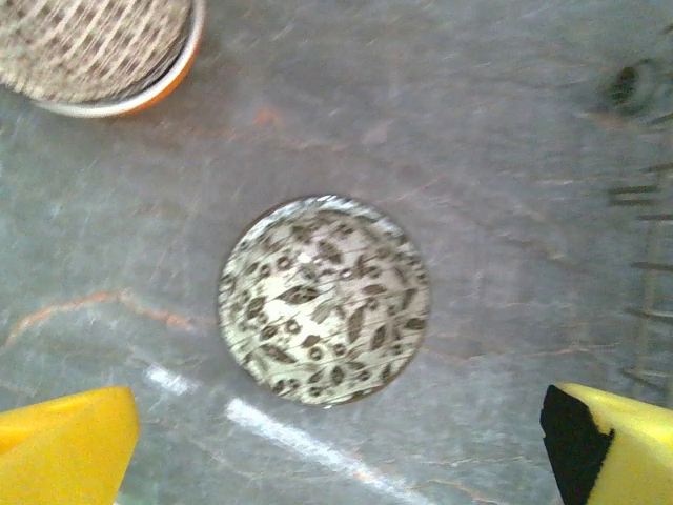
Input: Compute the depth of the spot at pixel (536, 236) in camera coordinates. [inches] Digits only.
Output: 11.5
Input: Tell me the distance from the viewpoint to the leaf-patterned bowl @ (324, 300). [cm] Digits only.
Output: 28.4
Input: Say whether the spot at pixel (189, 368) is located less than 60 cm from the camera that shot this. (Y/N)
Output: Y
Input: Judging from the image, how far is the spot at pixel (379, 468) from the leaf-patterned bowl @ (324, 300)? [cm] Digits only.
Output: 12.7
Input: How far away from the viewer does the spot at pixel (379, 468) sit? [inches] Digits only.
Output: 11.5
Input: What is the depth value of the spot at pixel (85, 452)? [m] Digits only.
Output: 0.078
